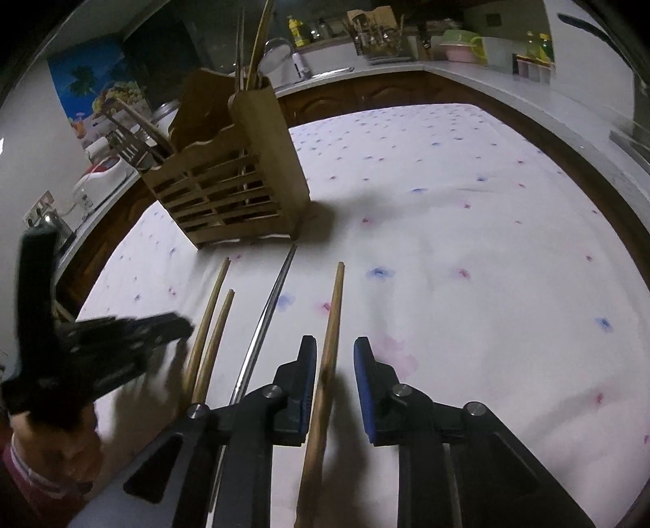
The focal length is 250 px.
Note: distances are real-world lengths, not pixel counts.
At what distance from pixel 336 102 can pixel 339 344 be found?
1246 millimetres

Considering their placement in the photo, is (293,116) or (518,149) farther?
(293,116)

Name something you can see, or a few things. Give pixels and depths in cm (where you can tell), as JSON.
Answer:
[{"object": "socket", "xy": [45, 207]}, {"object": "white cloth", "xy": [467, 228], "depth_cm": 17.6}, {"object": "kitchen counter", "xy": [467, 77]}]

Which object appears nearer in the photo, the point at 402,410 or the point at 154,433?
the point at 402,410

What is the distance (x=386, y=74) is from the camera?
2.809ft

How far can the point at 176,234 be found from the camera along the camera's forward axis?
0.32 m

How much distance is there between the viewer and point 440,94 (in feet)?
2.39

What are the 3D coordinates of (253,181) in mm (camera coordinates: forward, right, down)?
(184, -62, -78)

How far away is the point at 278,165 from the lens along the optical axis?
7.50 inches

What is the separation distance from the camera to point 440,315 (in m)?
0.14

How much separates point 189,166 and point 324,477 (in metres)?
0.24

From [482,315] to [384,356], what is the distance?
0.07 metres

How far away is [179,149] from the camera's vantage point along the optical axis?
16.4cm

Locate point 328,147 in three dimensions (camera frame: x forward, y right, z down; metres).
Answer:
(0.355, -0.004, -0.206)

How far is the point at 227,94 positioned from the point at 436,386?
0.924 feet

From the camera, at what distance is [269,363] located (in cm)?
15.2

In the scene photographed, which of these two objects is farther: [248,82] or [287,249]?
[287,249]

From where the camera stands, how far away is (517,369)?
103 millimetres
